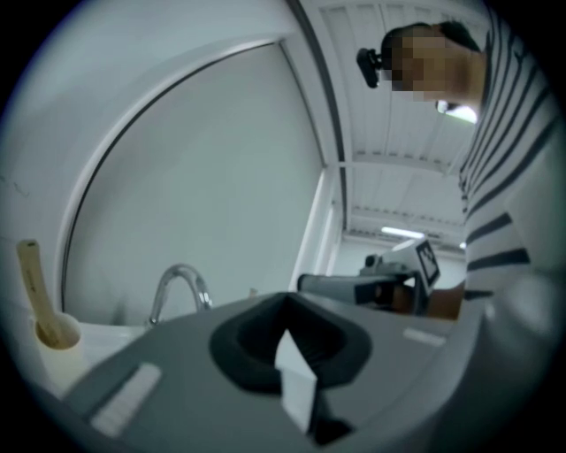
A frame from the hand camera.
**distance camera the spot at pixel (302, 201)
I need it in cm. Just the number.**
129

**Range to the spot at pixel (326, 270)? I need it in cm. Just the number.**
224

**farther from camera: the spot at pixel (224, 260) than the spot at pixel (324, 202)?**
No.

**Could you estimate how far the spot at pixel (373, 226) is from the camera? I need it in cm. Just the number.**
367

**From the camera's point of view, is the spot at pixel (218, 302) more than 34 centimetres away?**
Yes.

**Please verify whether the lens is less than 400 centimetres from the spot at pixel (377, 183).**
Yes.

